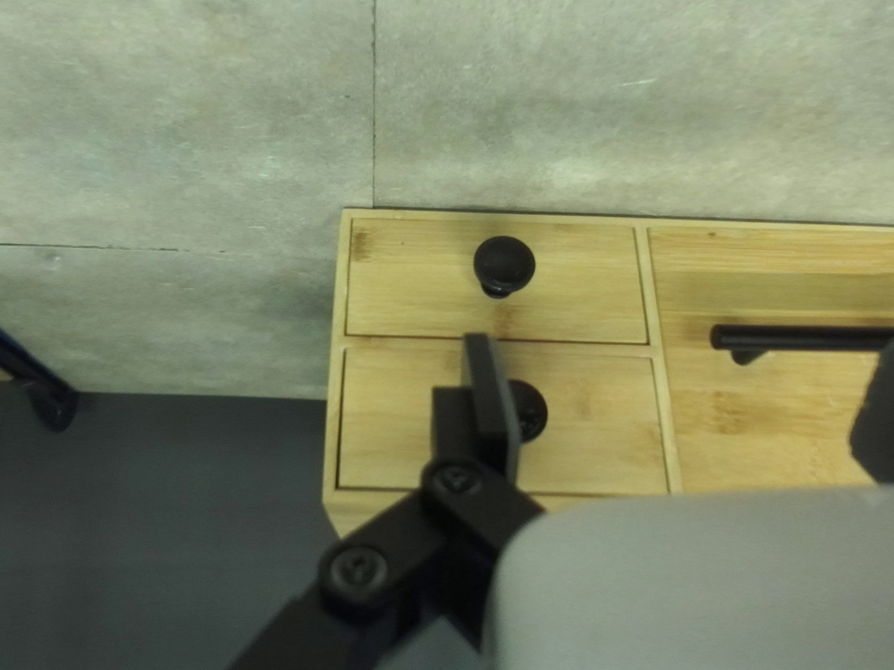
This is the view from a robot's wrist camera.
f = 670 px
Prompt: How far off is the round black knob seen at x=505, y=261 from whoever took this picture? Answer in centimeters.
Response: ~32.5 cm

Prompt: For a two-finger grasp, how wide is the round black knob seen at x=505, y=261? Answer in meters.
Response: ~0.029 m

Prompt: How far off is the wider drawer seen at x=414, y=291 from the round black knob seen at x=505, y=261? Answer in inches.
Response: ~2.0 in

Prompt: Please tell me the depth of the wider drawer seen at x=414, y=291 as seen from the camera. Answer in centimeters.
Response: ~34.5 cm

